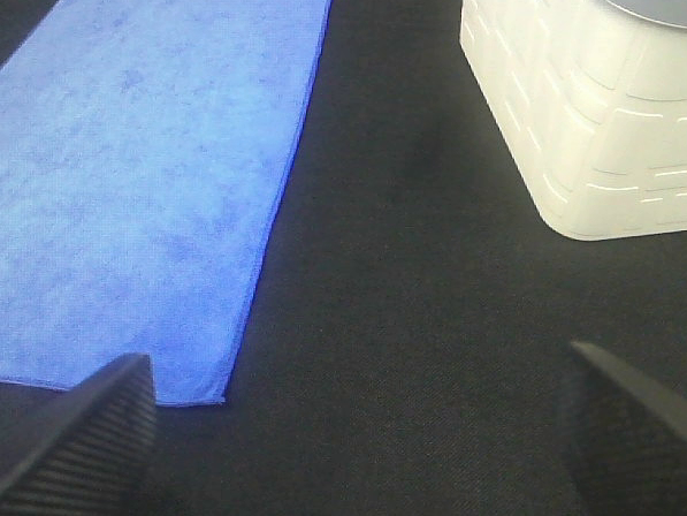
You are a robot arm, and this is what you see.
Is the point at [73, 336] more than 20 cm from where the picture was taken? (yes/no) Yes
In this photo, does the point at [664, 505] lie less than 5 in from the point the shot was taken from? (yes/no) Yes
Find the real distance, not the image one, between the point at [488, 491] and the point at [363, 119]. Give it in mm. Around 330 mm
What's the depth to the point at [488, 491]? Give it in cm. Around 33.6 cm
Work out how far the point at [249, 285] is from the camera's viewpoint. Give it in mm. Around 420 mm
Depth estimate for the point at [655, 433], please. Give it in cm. Around 8.6 cm
